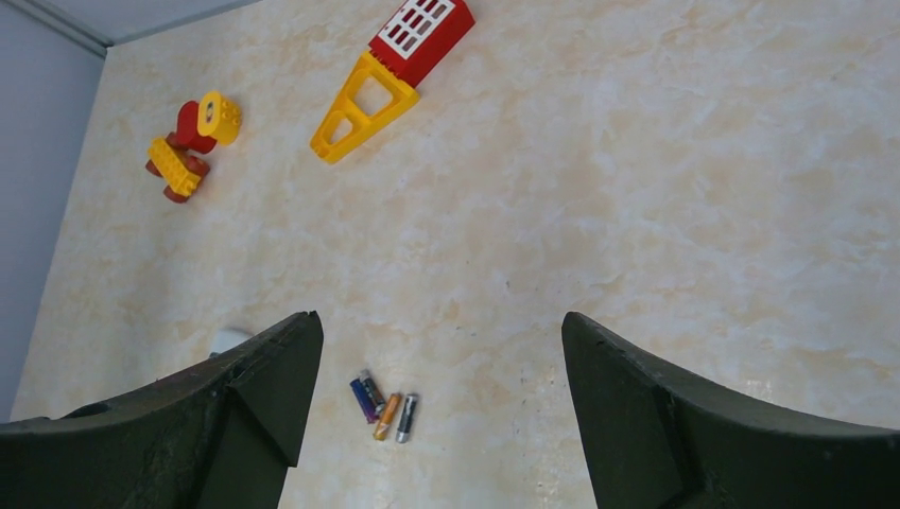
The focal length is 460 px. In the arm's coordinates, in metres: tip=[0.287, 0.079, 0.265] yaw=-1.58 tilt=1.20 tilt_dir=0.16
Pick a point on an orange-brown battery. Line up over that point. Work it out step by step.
Orange-brown battery: at (382, 426)
Spot straight below the gripper: (567, 367)
Offset right in the picture ≈ -0.168 m
Offset up in the picture ≈ -0.049 m
Picture right, in the arm's axes = (cos(yaw), sin(yaw)) = (cos(-1.58), sin(-1.58)) = (-0.009, -1.000)
Picture up, in the arm's axes = (-sin(yaw), cos(yaw)) = (1.000, -0.009)
Move = offset right × picture right + offset up × picture up = -0.168 × (-0.009, -1.000) + (-0.049) × (1.000, -0.009) = (-0.047, 0.168) m
Goal = tip + move = (0.287, 0.079) + (-0.047, 0.168) = (0.240, 0.247) m
Distance to move = √((-0.047)² + 0.168²) = 0.174 m
Lined up to begin with (within 0.02 m)? 0.174 ≥ 0.02, so no
